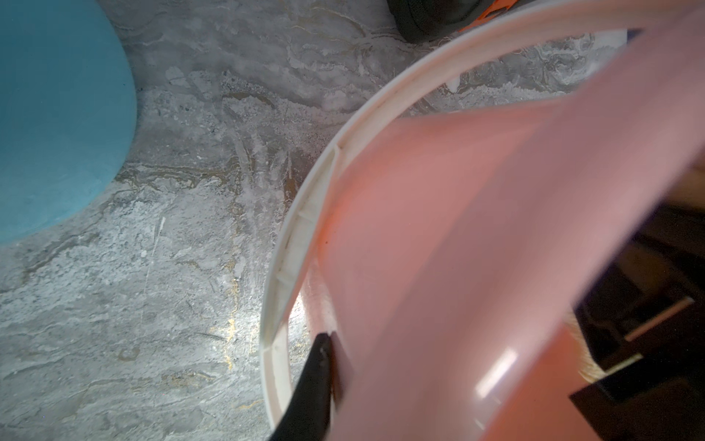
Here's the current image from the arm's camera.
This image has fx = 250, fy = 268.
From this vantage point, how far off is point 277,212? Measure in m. 0.214
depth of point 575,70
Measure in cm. 29.5
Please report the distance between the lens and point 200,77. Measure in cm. 18.4
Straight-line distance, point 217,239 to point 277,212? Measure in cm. 5.1
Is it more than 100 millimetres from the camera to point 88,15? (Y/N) Y
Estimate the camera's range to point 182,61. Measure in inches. 7.0
